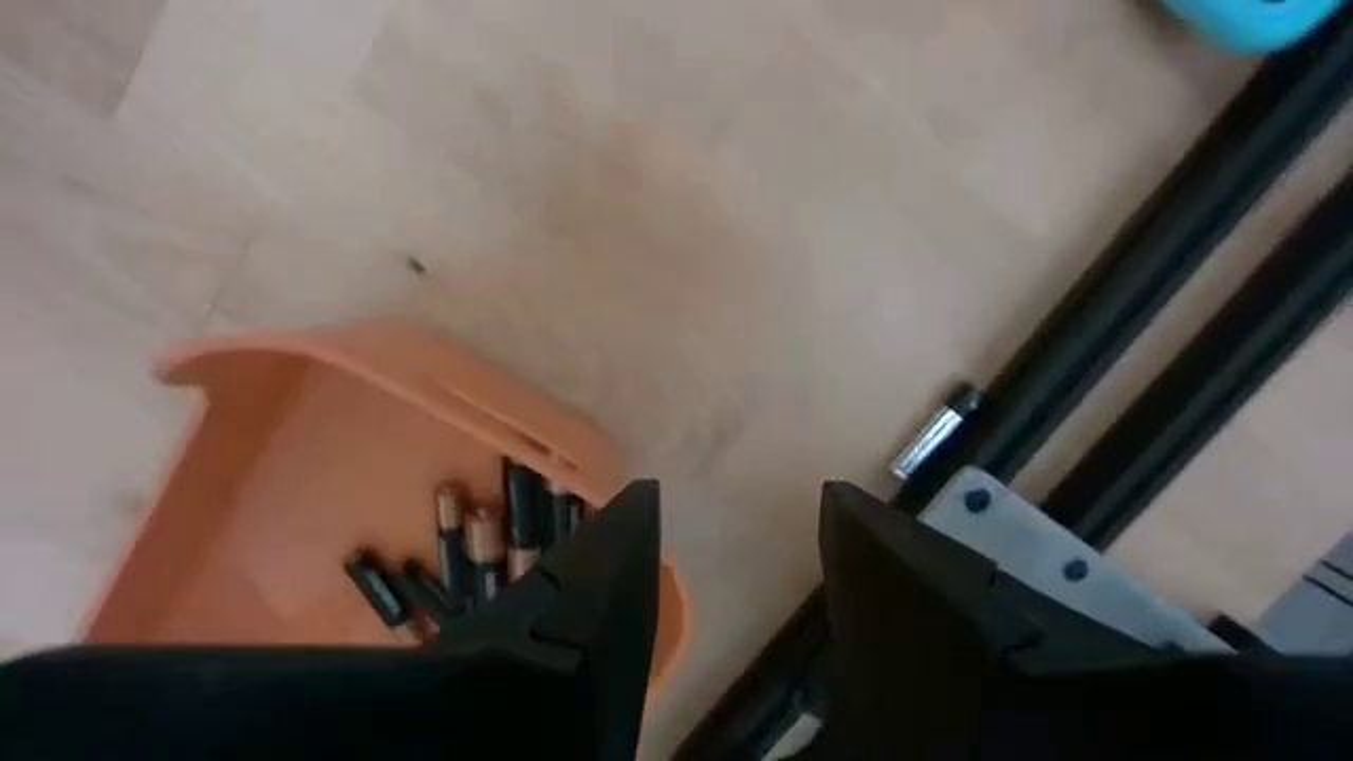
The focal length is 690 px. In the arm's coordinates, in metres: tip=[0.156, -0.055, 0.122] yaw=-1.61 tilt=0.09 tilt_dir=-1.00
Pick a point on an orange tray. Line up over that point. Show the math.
Orange tray: pixel (360, 413)
Spot straight below the gripper: (682, 323)
Gap right in the picture ~ -0.111 m
Gap up in the picture ~ -0.029 m
Picture right, in the arm's axes = (cos(yaw), sin(yaw)) = (cos(-1.61), sin(-1.61)) = (-0.039, -0.999)
Picture up, in the arm's axes = (-sin(yaw), cos(yaw)) = (0.999, -0.039)
Move = gap right * picture right + gap up * picture up = -0.111 * (-0.039, -0.999) + (-0.029) * (0.999, -0.039) = (-0.025, 0.112) m
Target = tip + move = (0.156, -0.055) + (-0.025, 0.112) = (0.131, 0.057) m
Length of the move = sqrt((-0.025)**2 + 0.112**2) = 0.115 m
Lined up to begin with (within 0.02 m)? 0.115 >= 0.02, so no
